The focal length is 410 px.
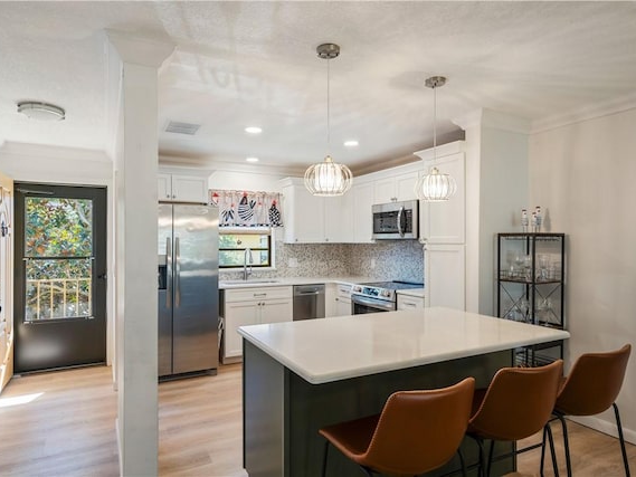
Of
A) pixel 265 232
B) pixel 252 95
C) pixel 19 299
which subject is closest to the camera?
pixel 252 95

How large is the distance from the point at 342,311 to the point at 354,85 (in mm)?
3043

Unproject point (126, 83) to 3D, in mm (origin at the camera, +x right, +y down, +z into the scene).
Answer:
(-937, -761, 1993)

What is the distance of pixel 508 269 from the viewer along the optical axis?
3433mm

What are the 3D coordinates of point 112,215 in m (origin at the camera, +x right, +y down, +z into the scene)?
(-2.29, -0.26, 4.53)

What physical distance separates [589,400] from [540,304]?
154 centimetres

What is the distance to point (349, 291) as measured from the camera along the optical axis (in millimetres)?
4946

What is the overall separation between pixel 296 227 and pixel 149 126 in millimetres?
3359

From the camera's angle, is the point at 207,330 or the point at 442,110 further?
the point at 207,330

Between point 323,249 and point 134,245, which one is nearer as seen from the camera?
point 134,245

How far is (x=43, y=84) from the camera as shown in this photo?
8.35 feet

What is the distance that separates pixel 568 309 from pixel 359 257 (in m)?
2.90

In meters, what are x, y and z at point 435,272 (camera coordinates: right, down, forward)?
(1.06, 0.30, 3.75)

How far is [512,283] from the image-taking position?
3.44m

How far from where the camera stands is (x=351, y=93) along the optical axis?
281 centimetres

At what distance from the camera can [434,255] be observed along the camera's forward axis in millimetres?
3788

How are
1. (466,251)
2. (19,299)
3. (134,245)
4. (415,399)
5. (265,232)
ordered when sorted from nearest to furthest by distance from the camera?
(415,399) < (134,245) < (466,251) < (19,299) < (265,232)

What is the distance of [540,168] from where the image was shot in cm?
355

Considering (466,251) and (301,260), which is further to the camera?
(301,260)

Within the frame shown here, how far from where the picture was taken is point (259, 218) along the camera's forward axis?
536 centimetres

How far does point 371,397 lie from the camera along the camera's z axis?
210 cm

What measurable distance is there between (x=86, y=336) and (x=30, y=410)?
48.9 inches

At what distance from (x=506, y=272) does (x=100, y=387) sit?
386cm
